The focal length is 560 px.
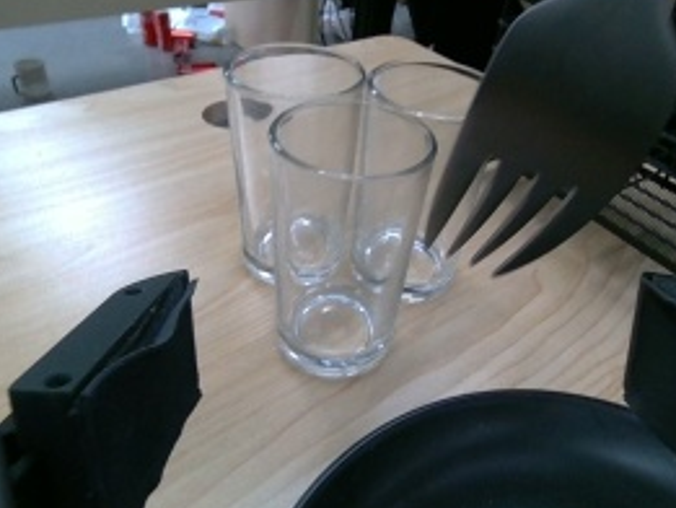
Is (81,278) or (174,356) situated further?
(81,278)

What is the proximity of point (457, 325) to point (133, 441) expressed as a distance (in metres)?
0.236

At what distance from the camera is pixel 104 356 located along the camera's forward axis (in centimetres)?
7.2

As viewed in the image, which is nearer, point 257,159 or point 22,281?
point 257,159

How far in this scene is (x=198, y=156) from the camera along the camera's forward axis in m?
0.401

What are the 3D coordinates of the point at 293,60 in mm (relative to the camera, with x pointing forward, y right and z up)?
(276, -21, 93)

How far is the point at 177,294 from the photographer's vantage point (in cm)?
9.2

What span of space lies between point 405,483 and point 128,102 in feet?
1.246

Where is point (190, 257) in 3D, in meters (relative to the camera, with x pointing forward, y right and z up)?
(0.319, -0.082, -0.002)

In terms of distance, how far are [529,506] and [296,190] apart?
14.3 centimetres

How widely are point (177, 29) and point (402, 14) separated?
96.8 cm

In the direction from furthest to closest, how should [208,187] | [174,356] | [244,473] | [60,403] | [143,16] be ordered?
[143,16] → [208,187] → [244,473] → [174,356] → [60,403]

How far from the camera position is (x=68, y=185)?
364mm

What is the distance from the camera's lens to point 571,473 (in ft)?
0.678

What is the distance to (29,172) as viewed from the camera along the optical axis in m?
0.371

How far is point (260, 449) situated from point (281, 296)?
6.4 cm

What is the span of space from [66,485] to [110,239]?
0.279 metres

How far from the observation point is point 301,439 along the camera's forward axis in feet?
0.774

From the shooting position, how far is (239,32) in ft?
7.578

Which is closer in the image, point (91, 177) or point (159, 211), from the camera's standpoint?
point (159, 211)

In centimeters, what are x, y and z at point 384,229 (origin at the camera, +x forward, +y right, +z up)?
(20.6, 1.7, 0.9)

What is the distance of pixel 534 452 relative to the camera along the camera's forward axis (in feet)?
0.689

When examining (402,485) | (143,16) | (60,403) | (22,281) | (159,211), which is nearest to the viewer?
(60,403)
